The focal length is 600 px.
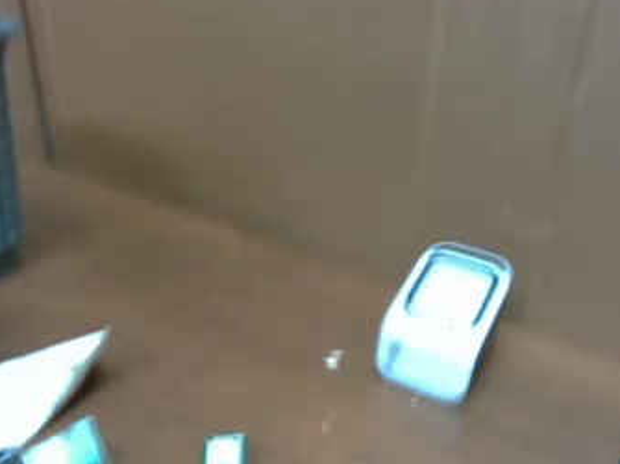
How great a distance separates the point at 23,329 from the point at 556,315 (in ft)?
1.823

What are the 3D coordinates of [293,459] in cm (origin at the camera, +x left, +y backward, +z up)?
(1.3, -47.2, -18.3)

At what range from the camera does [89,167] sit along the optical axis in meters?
1.010

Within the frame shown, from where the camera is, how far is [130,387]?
54.6cm

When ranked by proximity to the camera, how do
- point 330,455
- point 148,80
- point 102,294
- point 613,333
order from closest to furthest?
point 330,455, point 613,333, point 102,294, point 148,80

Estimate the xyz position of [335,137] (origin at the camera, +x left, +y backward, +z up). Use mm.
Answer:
(-30, -699, 108)

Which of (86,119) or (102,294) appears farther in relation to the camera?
(86,119)

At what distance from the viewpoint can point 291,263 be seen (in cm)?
75.4

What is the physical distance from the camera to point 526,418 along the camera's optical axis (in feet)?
1.686

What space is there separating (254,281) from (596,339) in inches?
14.87

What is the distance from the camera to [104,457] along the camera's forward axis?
47.2 cm

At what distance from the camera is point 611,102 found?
51.6cm

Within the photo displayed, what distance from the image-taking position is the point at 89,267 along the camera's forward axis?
2.422ft

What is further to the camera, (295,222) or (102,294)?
(295,222)

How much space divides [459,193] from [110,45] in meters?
0.546

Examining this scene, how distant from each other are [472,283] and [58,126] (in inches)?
30.16

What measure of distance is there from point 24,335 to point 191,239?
255 mm

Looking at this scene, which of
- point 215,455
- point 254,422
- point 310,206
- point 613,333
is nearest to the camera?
point 215,455

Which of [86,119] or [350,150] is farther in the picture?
[86,119]

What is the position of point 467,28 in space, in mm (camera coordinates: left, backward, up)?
(-147, -566, 189)

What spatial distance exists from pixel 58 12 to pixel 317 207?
50.7 centimetres

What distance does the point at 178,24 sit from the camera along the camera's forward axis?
0.775 metres

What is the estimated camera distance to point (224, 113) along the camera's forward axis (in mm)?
784
